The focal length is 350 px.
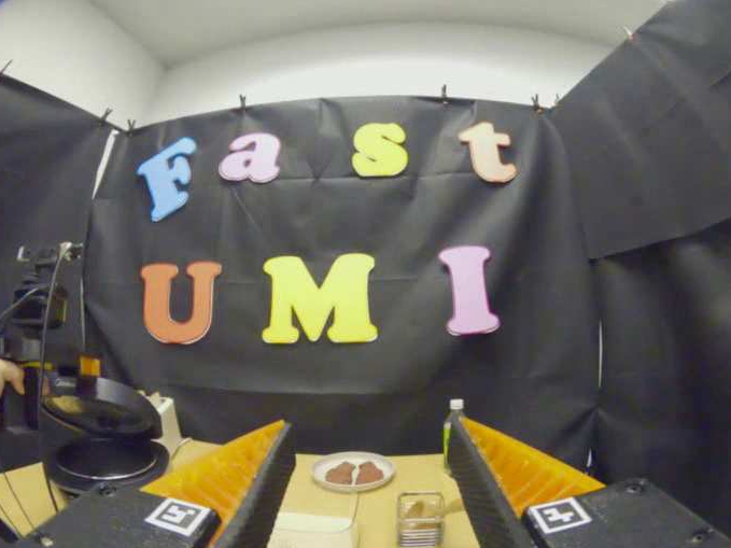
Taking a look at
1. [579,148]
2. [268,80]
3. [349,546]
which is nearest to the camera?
[349,546]

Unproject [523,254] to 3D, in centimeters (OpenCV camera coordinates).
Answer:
(53.2, -7.9, 107.5)

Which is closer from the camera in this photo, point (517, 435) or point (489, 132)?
point (517, 435)

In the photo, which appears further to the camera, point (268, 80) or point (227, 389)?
point (268, 80)

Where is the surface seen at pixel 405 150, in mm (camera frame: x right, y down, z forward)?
(149, -533, 1224)

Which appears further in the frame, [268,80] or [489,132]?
[268,80]

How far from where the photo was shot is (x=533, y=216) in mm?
1100

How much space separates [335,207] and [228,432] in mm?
937

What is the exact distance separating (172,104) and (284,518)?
2.425 metres

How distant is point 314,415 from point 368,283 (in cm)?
50.4

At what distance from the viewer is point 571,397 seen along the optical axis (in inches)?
36.22

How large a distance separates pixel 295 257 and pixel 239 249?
0.200m

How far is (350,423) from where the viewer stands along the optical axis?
3.189ft

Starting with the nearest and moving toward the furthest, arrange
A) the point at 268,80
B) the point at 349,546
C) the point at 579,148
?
the point at 349,546
the point at 579,148
the point at 268,80

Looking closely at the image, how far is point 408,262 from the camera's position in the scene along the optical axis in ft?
3.636

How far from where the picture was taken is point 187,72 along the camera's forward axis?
183.4 cm

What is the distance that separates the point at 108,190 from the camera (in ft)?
3.775

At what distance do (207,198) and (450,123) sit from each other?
101.0 cm

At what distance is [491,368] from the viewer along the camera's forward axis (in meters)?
0.992

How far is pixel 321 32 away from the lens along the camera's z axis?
1.814 meters

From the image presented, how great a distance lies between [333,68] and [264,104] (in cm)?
70.9

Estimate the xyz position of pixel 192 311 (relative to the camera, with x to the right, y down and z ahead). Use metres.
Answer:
(-0.587, 0.139, 1.057)

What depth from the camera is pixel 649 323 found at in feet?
2.427
